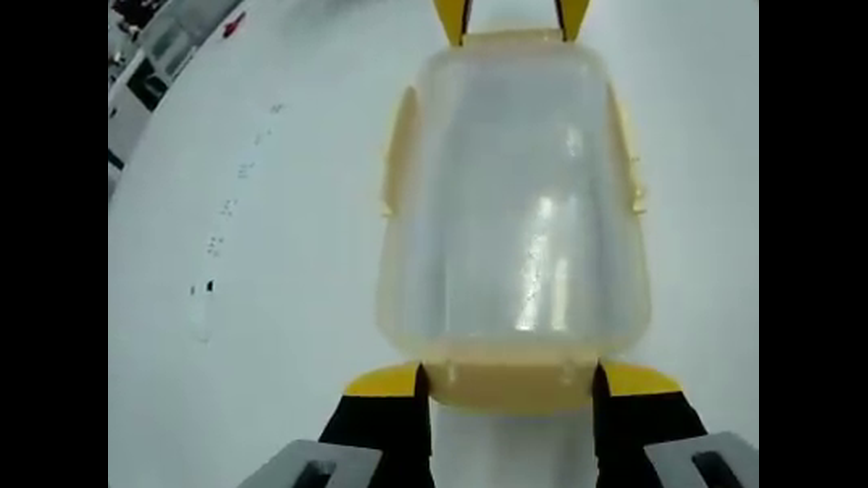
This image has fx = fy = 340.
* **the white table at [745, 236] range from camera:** 6.1 in
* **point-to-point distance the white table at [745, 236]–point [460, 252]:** 7.4 in
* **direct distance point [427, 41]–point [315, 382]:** 12.9 in
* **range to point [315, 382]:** 8.5 in
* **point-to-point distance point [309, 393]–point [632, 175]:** 10.3 in
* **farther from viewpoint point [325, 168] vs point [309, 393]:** point [325, 168]
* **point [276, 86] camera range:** 14.8 in
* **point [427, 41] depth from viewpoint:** 12.5 in
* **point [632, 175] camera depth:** 7.4 in
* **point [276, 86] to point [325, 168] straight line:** 7.7 in
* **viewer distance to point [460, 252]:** 7.7 in
